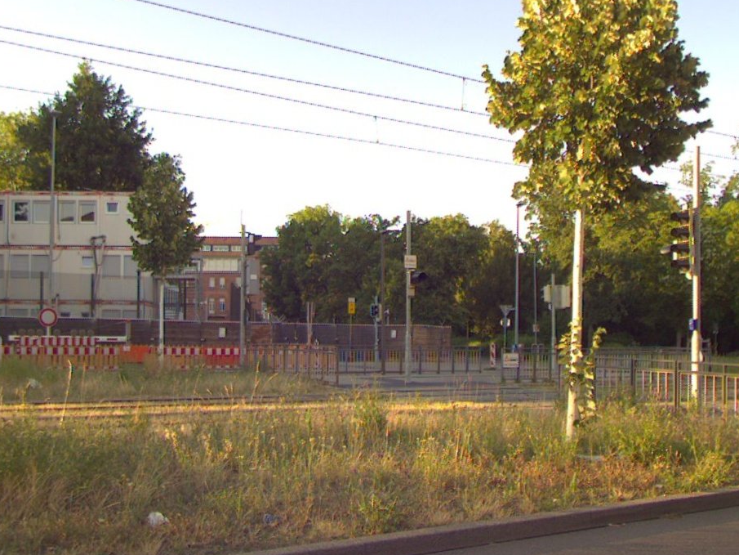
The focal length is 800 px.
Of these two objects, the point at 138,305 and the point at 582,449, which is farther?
the point at 138,305

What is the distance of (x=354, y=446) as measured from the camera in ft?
26.3

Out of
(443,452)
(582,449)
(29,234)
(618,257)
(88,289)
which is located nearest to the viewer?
(443,452)

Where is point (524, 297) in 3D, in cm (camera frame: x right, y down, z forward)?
(1508, 198, 8127)

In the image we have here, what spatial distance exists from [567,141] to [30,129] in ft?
156

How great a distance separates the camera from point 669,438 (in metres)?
9.15

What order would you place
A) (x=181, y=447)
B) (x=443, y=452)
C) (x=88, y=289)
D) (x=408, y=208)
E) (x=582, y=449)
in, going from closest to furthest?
(x=443, y=452), (x=181, y=447), (x=582, y=449), (x=88, y=289), (x=408, y=208)

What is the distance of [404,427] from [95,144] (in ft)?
170

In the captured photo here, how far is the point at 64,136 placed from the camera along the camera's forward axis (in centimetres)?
5053

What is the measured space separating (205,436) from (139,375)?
12125mm

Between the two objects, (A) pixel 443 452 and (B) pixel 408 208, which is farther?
(B) pixel 408 208

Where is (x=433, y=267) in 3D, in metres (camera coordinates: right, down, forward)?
(3.97, -0.58, 52.25)

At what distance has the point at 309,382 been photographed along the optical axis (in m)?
19.8

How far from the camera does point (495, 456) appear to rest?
792 cm

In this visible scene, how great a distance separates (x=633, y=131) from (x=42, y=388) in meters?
12.2

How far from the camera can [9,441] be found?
5.93 m

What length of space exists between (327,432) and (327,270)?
6354cm

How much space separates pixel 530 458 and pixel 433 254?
46.0 metres

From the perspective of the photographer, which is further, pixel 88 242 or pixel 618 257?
pixel 618 257

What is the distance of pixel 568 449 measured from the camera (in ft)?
26.1

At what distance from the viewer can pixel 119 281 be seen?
138 feet

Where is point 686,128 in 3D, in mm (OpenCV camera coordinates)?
(3408, -1543, 9180)

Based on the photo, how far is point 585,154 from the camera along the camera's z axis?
8.89 metres
